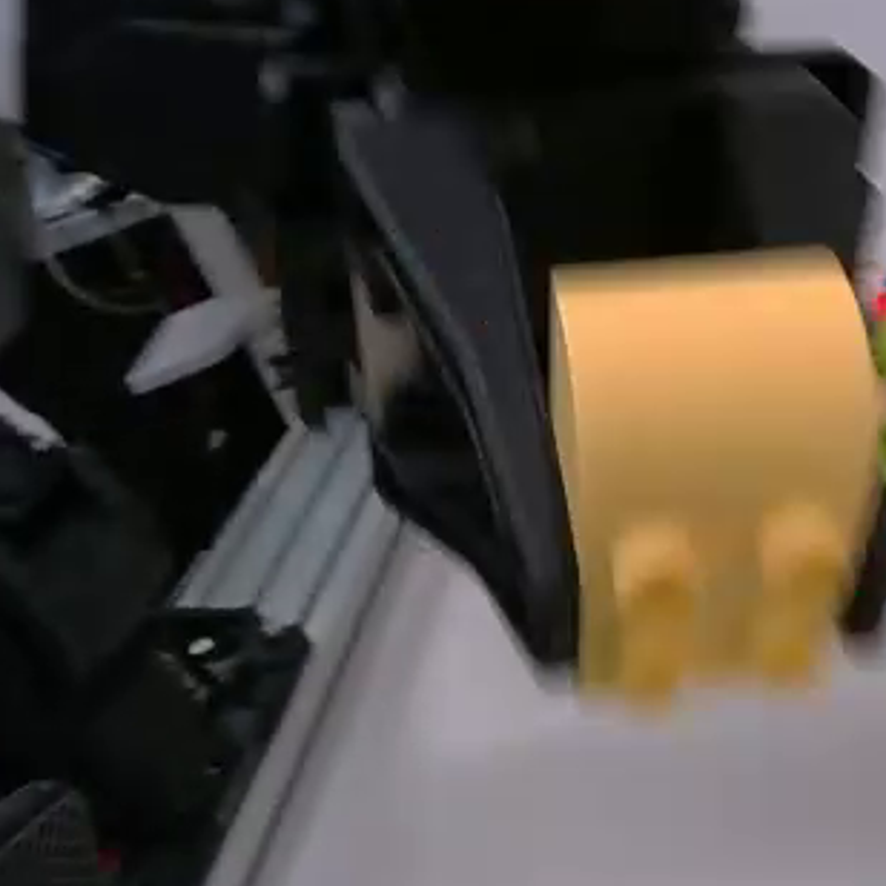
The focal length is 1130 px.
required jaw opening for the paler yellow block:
3.2 centimeters
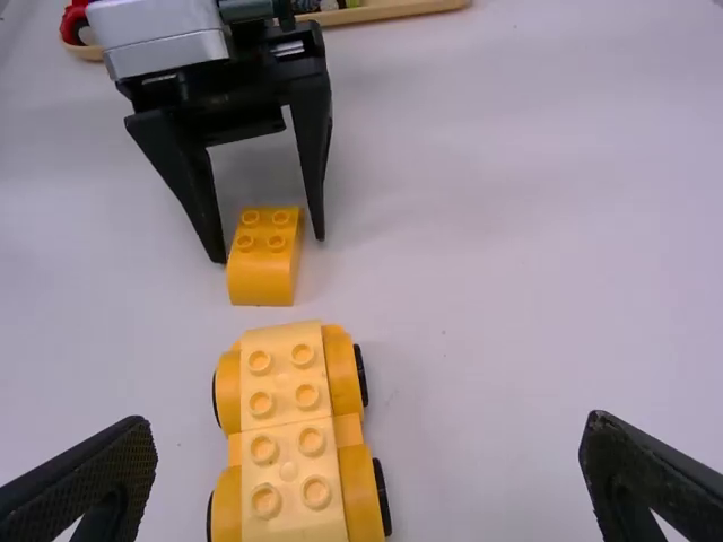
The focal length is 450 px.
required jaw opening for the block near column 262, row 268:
3.5 centimeters
